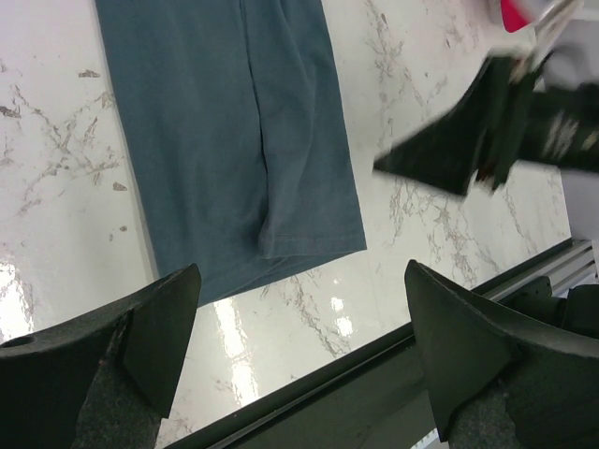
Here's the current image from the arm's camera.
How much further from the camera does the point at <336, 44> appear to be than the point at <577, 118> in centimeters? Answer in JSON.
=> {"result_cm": 18.6}
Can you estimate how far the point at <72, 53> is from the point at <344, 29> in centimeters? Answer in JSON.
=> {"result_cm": 29.0}
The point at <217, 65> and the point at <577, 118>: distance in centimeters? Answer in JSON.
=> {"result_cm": 29.3}
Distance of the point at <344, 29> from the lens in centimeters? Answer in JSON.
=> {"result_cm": 43.1}
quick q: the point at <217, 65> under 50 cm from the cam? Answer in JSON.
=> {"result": true}
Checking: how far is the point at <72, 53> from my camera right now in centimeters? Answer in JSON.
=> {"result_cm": 28.2}
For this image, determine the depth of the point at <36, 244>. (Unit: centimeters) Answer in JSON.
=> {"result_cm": 26.3}
